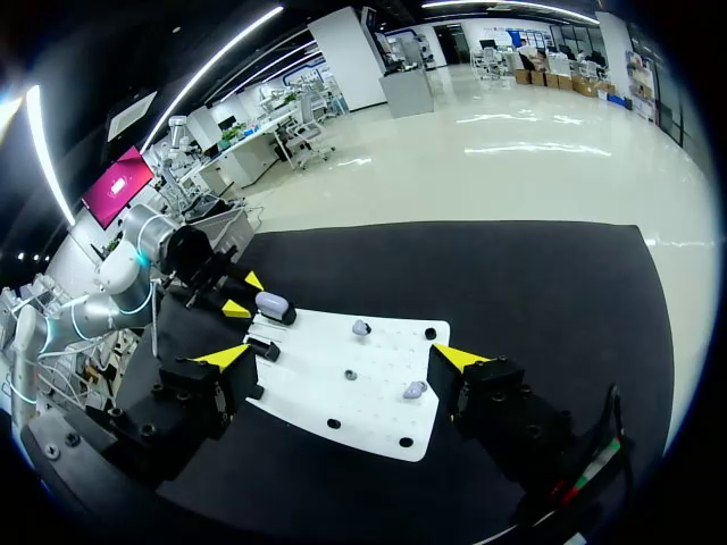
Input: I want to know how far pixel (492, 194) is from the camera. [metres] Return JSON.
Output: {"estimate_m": 1.447}
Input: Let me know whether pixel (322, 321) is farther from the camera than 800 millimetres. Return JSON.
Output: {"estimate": false}
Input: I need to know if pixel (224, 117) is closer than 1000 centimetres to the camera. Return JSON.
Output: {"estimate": true}
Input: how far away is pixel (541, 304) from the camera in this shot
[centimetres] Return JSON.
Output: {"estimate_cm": 21.7}
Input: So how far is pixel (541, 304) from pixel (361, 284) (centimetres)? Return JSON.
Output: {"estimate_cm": 24.9}
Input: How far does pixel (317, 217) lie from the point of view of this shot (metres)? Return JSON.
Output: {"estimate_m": 2.088}
